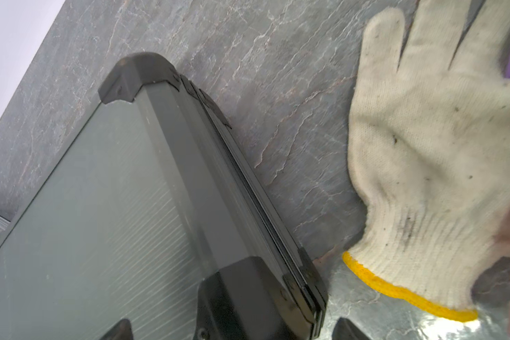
Would the gripper still be short of the white work glove seen at x=436, y=162 after advancing 120 millimetres in the direction it points? Yes or no?
No
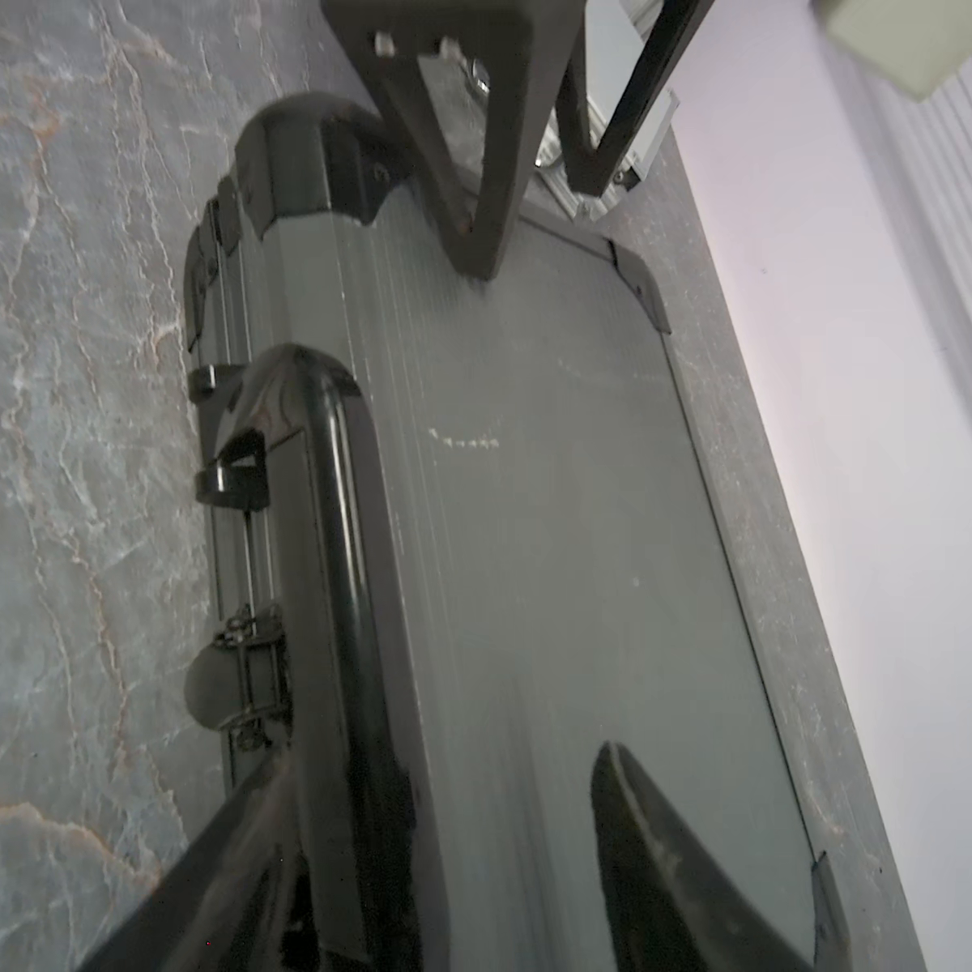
Would the gripper still be short of the glossy black handle seen at x=340, y=547 after advancing 50 millimetres in the direction it points? Yes or no?
No
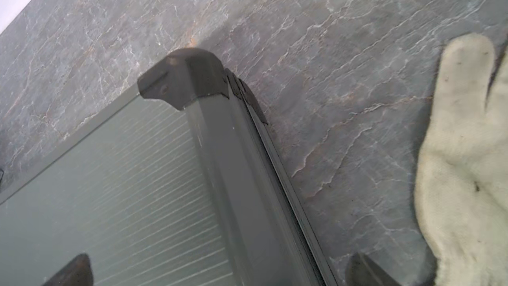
Would the gripper still be short of the white work glove seen at x=500, y=178 after advancing 40 millimetres in the direction it points? Yes or no?
Yes
